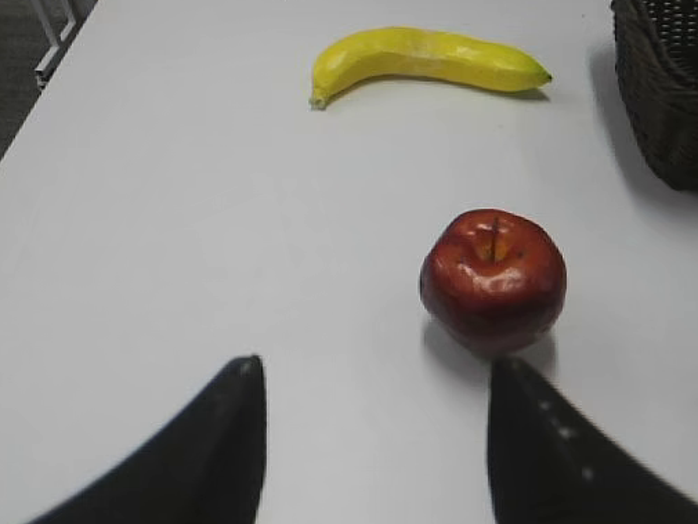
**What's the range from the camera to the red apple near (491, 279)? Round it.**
approximately 32 centimetres

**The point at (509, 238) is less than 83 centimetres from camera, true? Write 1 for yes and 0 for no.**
1

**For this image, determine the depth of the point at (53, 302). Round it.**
approximately 40 centimetres

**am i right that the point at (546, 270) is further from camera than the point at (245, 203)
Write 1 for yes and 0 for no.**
0

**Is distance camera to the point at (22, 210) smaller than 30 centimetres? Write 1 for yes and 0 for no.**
0

